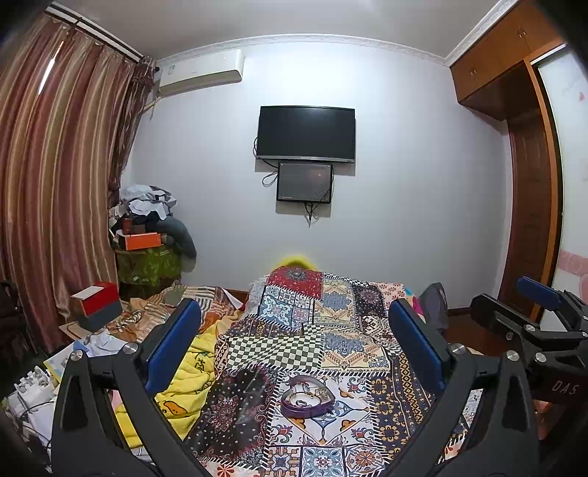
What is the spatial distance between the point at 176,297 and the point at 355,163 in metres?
1.501

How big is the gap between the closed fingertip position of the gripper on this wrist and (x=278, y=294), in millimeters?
774

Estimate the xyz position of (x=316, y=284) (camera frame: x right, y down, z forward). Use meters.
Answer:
(0.097, 0.217, 1.001)

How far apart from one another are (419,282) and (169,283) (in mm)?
2059

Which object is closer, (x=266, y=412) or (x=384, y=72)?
(x=266, y=412)

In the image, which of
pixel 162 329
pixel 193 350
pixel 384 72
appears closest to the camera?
pixel 162 329

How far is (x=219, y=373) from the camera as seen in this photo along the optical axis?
51.5 centimetres

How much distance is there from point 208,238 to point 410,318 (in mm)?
1849

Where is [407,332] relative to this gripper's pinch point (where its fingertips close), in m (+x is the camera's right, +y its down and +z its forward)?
(0.055, 0.012, -0.038)

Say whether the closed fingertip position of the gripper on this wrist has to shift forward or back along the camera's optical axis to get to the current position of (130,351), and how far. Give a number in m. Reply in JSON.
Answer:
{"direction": "back", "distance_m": 0.068}

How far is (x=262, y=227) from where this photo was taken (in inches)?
68.12

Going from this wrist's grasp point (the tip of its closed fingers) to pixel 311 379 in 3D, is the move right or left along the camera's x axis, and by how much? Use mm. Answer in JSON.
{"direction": "right", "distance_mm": 35}

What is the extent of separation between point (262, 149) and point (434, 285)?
5.733ft

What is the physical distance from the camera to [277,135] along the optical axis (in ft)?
5.071

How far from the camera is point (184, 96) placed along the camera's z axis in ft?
5.287

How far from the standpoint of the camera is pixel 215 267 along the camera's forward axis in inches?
71.36

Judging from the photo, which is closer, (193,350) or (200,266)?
(193,350)

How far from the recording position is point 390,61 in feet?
4.644

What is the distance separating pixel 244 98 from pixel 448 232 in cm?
203.6

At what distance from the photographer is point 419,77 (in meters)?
1.413

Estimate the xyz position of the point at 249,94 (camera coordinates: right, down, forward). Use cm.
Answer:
(-37.7, -117.6, 157.1)

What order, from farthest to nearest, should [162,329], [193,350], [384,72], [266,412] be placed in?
[384,72], [193,350], [266,412], [162,329]

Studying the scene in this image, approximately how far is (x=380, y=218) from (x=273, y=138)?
3.290ft

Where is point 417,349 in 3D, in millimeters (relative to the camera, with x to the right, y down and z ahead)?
(55, 51, 81)

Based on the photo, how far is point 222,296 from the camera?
3.765 ft

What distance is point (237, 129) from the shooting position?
1.624 meters

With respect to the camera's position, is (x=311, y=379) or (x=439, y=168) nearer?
(x=311, y=379)
